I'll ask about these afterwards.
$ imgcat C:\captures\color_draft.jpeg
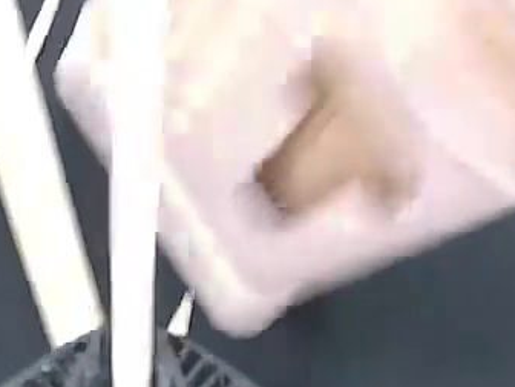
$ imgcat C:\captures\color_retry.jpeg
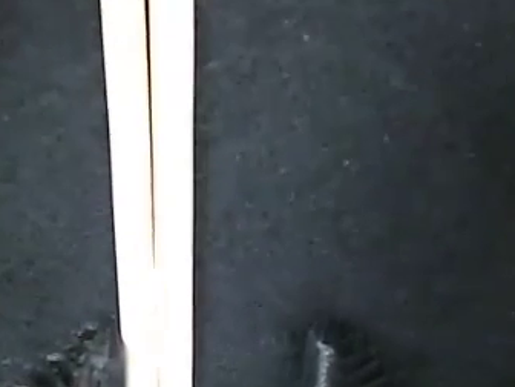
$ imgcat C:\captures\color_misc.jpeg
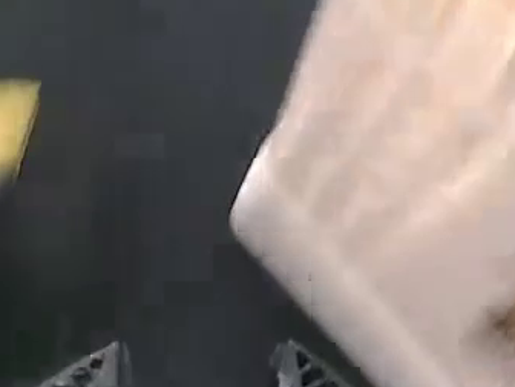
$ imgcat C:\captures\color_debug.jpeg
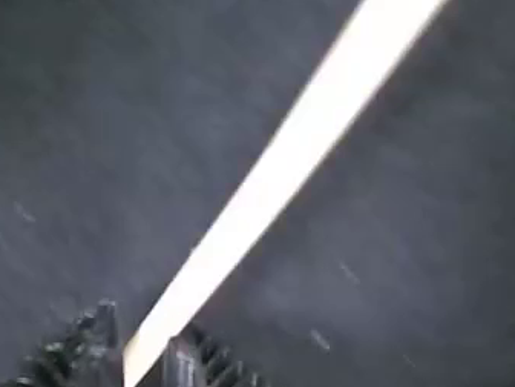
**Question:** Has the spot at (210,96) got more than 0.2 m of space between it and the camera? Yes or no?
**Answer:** No

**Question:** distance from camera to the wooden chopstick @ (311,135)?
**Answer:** Estimated at 0.122 m.

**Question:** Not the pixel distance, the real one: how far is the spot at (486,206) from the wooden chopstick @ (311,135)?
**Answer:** 0.034 m

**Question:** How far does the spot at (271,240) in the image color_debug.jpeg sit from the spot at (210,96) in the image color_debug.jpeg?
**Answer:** Estimated: 0.029 m.

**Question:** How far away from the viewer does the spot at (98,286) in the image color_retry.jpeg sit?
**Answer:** Somewhere near 0.113 m.

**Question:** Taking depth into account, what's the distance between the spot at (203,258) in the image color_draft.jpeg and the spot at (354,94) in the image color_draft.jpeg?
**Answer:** roughly 0.120 m

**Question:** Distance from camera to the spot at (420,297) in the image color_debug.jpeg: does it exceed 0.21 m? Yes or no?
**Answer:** No

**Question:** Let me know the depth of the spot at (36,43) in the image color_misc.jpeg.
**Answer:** Somewhere near 0.266 m.

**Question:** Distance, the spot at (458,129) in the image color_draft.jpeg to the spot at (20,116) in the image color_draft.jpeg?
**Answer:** The distance is about 0.174 m.

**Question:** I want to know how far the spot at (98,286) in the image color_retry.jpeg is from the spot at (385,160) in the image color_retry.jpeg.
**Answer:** Estimated: 0.050 m.

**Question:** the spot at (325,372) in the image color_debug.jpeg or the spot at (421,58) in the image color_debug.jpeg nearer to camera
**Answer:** Closer: the spot at (421,58) in the image color_debug.jpeg

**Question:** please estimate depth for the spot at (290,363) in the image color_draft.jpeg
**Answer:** Approximately 0.290 m.

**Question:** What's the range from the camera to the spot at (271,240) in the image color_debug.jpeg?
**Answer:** It's 0.129 m away.

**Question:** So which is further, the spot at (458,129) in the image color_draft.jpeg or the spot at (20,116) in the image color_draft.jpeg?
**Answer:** The spot at (20,116) in the image color_draft.jpeg, by depth.

